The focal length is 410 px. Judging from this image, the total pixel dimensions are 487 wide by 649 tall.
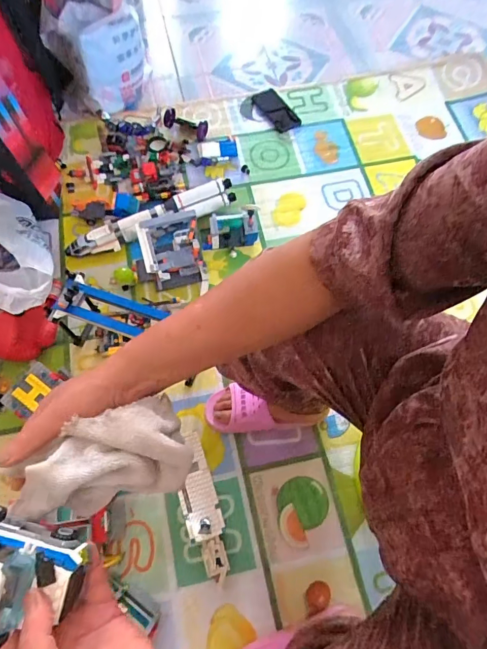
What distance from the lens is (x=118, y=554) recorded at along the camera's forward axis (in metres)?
0.732

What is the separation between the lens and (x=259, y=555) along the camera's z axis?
74.0 centimetres

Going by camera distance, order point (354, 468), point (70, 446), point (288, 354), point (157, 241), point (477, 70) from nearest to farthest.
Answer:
point (70, 446) → point (288, 354) → point (354, 468) → point (157, 241) → point (477, 70)

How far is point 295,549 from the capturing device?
744 mm

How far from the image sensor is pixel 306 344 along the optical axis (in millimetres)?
450

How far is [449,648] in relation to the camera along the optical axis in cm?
36.8

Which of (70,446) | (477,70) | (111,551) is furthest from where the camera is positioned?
(477,70)

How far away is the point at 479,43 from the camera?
1.191 meters

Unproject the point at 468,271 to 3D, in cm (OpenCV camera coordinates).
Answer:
(15.9, -3.8, 29.0)

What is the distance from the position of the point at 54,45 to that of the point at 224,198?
655 mm

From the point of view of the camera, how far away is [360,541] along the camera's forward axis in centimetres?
75.2

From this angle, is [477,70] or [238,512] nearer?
[238,512]

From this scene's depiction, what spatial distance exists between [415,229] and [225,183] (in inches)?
31.18

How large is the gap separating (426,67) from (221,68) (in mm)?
588

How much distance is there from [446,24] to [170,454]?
4.912 feet

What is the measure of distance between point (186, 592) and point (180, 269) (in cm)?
65.8

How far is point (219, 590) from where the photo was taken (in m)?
0.722

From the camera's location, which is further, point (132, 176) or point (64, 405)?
point (132, 176)

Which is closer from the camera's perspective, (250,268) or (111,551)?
(250,268)

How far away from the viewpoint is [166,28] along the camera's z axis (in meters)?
1.578

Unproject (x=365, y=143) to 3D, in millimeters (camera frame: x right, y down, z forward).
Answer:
(333, -496, 1128)

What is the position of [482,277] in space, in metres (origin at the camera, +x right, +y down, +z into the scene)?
(0.172, -0.034, 0.296)

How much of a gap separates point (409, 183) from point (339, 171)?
0.873 meters
